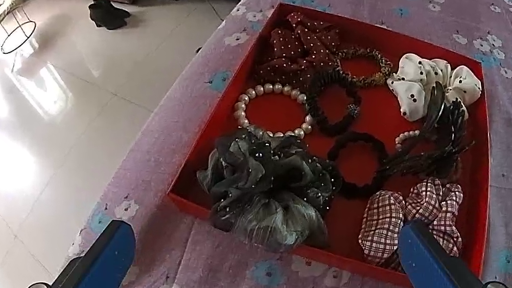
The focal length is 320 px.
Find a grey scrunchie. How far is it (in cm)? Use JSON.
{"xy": [265, 184], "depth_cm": 18.7}
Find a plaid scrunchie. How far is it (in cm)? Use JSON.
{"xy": [413, 210], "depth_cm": 20.4}
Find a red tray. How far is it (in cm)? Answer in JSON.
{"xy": [483, 200], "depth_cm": 20.6}
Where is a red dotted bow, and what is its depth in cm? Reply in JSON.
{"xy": [301, 46], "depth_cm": 29.4}
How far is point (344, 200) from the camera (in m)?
0.239
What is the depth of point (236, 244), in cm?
22.6
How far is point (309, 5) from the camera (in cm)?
37.9
